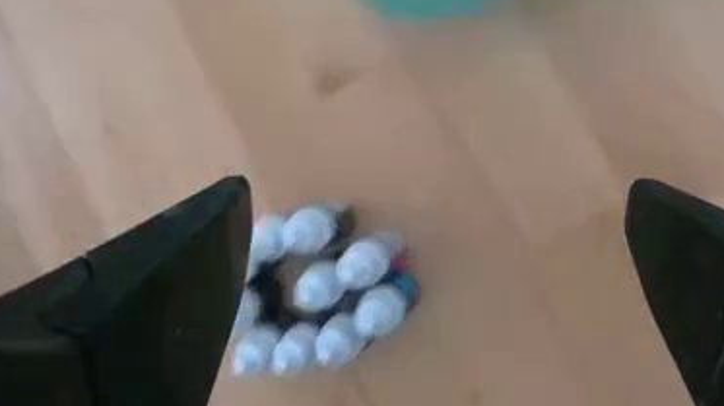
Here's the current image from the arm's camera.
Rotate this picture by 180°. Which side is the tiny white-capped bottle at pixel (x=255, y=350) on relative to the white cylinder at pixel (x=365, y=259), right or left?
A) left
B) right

B)

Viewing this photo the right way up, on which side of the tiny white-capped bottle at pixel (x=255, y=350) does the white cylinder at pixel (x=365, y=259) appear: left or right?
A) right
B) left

A)

